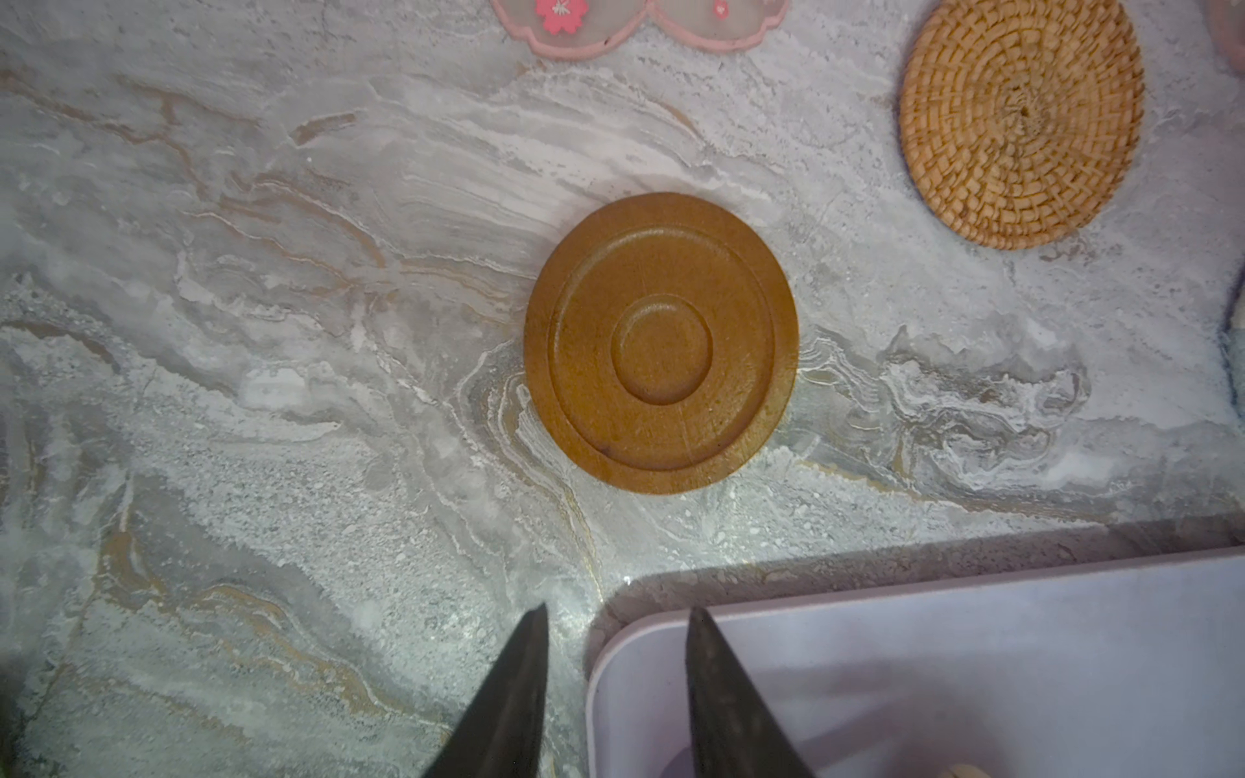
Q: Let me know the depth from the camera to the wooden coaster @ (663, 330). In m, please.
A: 0.175 metres.
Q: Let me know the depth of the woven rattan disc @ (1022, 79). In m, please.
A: 0.180 metres.
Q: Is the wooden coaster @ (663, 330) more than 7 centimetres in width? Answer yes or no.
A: Yes.
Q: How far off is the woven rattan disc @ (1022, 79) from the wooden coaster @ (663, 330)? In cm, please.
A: 17.8 centimetres.
